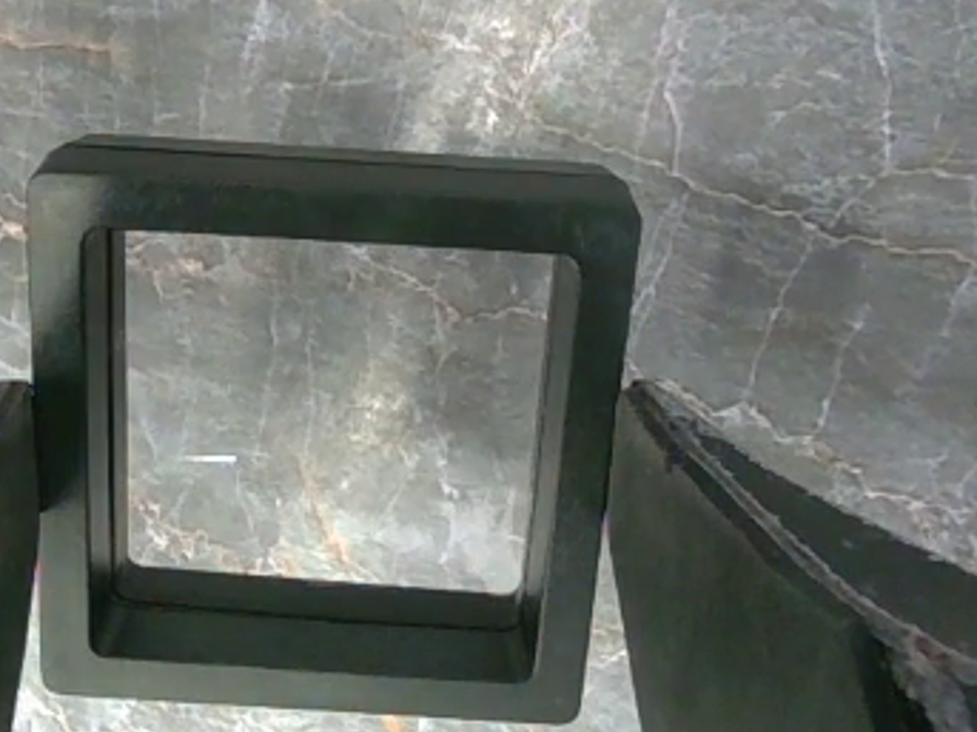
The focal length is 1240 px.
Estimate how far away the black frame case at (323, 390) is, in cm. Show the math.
True size ≈ 7.0 cm
Edges: (305, 709), (338, 151)
Size in pixels = √((338 - 305)² + (709 - 151)²) = 559 px
Distance from the camera = focal length × true size / size in pixels = 1240 × 7.0 / 559 = 15.5 cm
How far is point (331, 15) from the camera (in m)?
0.213
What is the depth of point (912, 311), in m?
0.177
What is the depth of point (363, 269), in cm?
21.6
